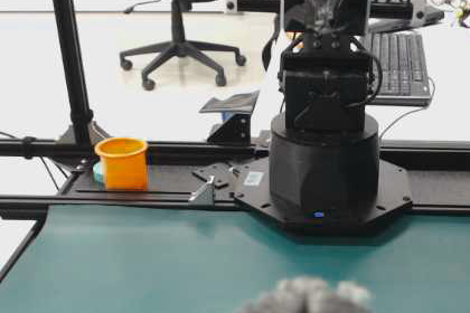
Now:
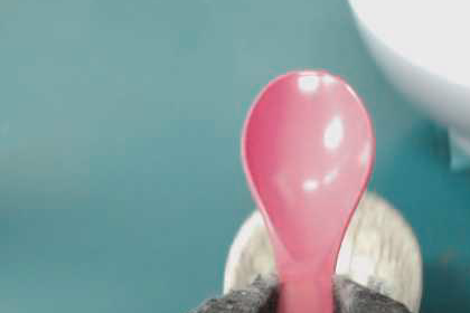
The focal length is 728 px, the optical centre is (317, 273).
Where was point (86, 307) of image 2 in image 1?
out of view
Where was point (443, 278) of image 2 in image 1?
out of view
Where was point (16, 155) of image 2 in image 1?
out of view
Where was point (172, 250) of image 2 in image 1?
out of view
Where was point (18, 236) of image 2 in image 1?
out of view
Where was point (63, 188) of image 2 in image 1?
out of view
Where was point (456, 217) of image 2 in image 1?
out of view
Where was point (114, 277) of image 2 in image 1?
out of view
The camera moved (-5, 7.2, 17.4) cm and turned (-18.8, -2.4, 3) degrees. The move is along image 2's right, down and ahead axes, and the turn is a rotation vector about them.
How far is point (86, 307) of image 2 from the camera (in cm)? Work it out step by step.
Same point in image 1: out of view, so can't triangulate
Depth ≈ 25.9 cm
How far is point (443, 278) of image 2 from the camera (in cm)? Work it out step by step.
Same point in image 1: out of view, so can't triangulate
Depth ≈ 25.7 cm
